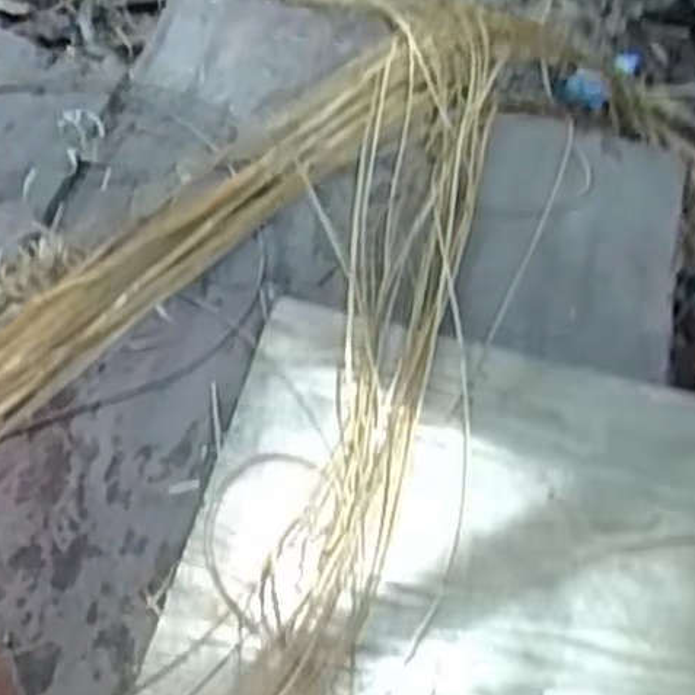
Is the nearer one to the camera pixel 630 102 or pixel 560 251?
pixel 560 251

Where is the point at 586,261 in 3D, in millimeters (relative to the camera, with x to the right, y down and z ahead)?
(211, -75, 967)

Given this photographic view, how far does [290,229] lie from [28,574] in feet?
1.254

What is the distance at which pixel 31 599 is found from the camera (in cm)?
71.8

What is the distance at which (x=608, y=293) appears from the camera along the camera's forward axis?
0.946 m

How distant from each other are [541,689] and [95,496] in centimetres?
34.3

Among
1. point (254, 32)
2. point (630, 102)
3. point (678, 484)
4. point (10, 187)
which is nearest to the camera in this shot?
point (678, 484)

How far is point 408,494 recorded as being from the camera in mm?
788

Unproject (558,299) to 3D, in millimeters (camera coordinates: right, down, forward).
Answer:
(180, -40, 931)

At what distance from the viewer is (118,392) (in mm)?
825

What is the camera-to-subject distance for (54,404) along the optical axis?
2.655ft

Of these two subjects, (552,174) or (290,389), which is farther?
(552,174)

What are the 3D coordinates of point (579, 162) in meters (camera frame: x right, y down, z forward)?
(0.215, -0.172, 1.025)

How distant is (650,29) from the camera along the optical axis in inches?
59.34

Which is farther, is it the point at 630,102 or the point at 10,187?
the point at 630,102

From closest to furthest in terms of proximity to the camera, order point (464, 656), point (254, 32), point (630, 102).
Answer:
1. point (464, 656)
2. point (254, 32)
3. point (630, 102)

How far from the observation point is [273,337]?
87.2cm

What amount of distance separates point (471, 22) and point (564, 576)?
694 mm

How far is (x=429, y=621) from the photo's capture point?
28.70 inches

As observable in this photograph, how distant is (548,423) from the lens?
0.839 meters

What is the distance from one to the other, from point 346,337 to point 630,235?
0.294 meters

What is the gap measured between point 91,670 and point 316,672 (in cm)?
15.2

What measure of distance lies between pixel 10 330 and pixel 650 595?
0.521m
